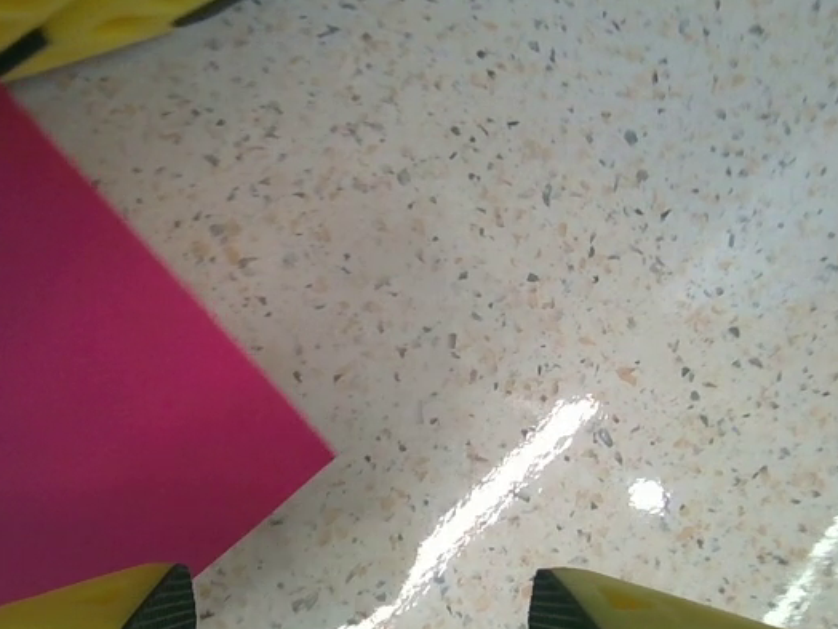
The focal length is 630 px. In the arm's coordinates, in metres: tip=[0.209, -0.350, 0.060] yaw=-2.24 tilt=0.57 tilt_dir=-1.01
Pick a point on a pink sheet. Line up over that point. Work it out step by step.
Pink sheet: pixel (56, 424)
Going straight down, the gripper lands at: (318, 532)
Error right in the image ~ -0.052 m
Error up in the image ~ 0.025 m
Image right, in the arm's axes = (cos(yaw), sin(yaw)) = (cos(-2.24), sin(-2.24)) = (-0.620, -0.784)
Image up, in the arm's axes = (-sin(yaw), cos(yaw)) = (0.784, -0.620)
Move = error right * image right + error up * image up = -0.052 * (-0.620, -0.784) + 0.025 * (0.784, -0.620) = (0.052, 0.025) m
New position = tip + move = (0.209, -0.350) + (0.052, 0.025) = (0.261, -0.325) m
Length of the move = sqrt(0.052**2 + 0.025**2) = 0.058 m
Lined up before the move (within 0.02 m)? 0.058 >= 0.02, so no
